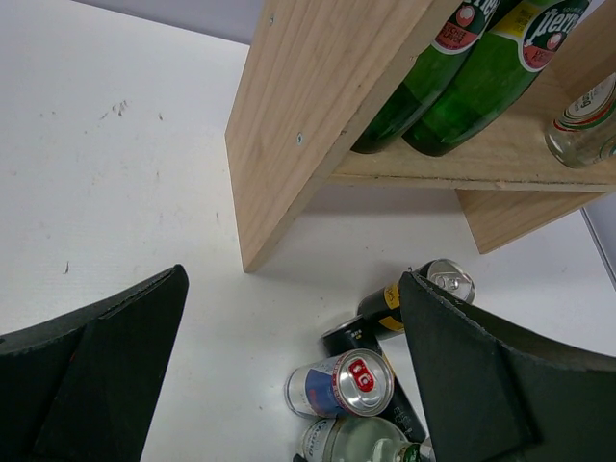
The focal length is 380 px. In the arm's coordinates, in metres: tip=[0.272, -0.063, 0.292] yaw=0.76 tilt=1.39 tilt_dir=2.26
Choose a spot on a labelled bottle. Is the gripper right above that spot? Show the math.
Labelled bottle: pixel (512, 52)
Spot straight below the gripper: (198, 372)
Gap right in the picture ≈ 0.128 m
Gap up in the picture ≈ 0.156 m
Picture right, in the arm's axes = (cos(yaw), sin(yaw)) = (cos(0.76), sin(0.76)) = (0.725, 0.689)
Picture up, in the arm's axes = (-sin(yaw), cos(yaw)) = (-0.689, 0.725)
Move = gap right × picture right + gap up × picture up = 0.128 × (0.725, 0.689) + 0.156 × (-0.689, 0.725) = (-0.015, 0.201) m
Target = tip + move = (0.272, -0.063) + (-0.015, 0.201) = (0.257, 0.138) m
Length of the move = √((-0.015)² + 0.201²) = 0.202 m
Lined up (within 0.02 m)? 0.202 ≥ 0.02, so no
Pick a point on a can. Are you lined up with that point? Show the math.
Can: pixel (349, 384)
Spot straight below the gripper: (198, 372)
Gap right in the picture ≈ 0.105 m
Gap up in the picture ≈ -0.019 m
Picture right, in the arm's axes = (cos(yaw), sin(yaw)) = (cos(0.76), sin(0.76)) = (0.725, 0.689)
Picture up, in the arm's axes = (-sin(yaw), cos(yaw)) = (-0.689, 0.725)
Move = gap right × picture right + gap up × picture up = 0.105 × (0.725, 0.689) + (-0.019) × (-0.689, 0.725) = (0.089, 0.059) m
Target = tip + move = (0.272, -0.063) + (0.089, 0.059) = (0.361, -0.004) m
Length of the move = √(0.089² + 0.059²) = 0.107 m
Lined up (within 0.02 m)? 0.107 ≥ 0.02, so no
